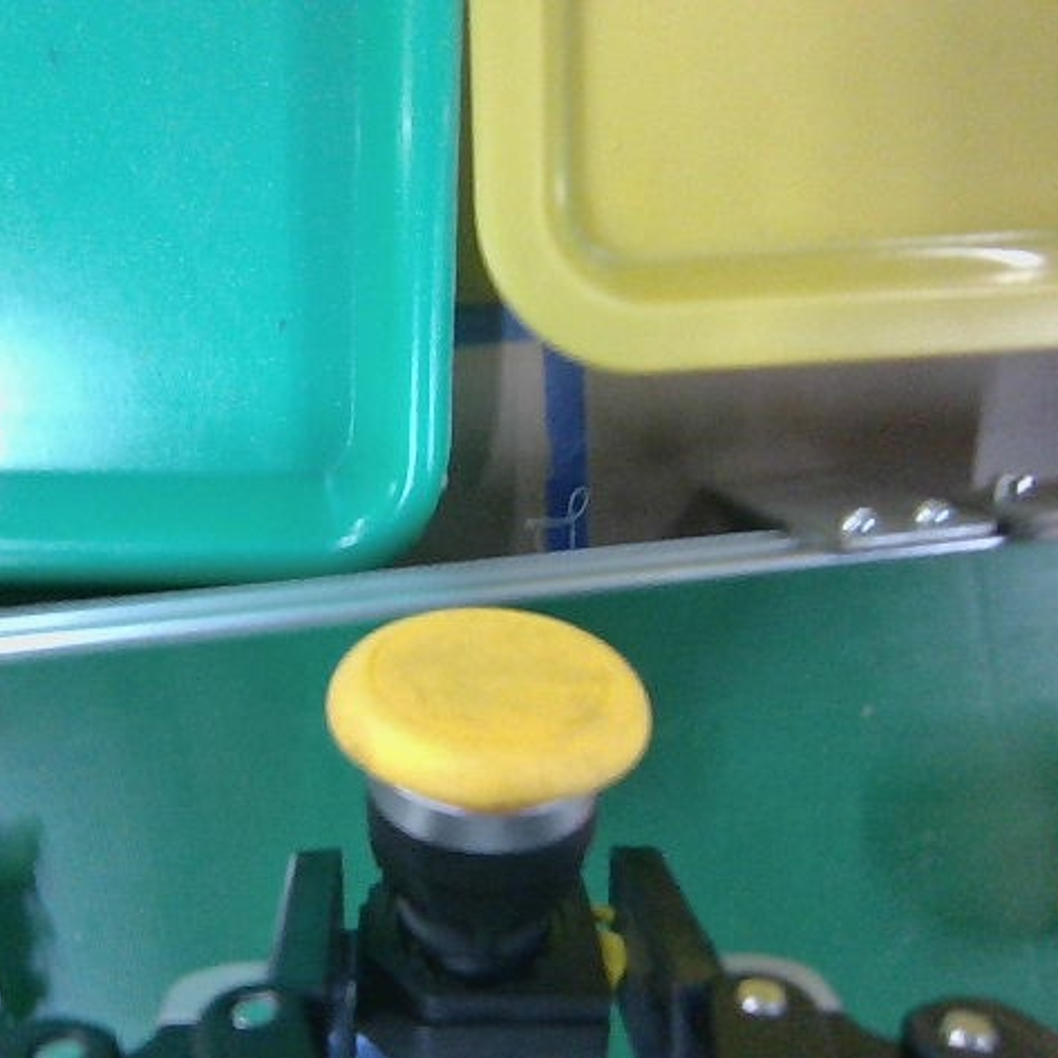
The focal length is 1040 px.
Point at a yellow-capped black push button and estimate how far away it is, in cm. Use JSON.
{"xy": [486, 710], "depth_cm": 11.7}
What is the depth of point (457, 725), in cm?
11.5
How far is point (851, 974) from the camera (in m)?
0.20
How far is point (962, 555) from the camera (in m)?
0.20
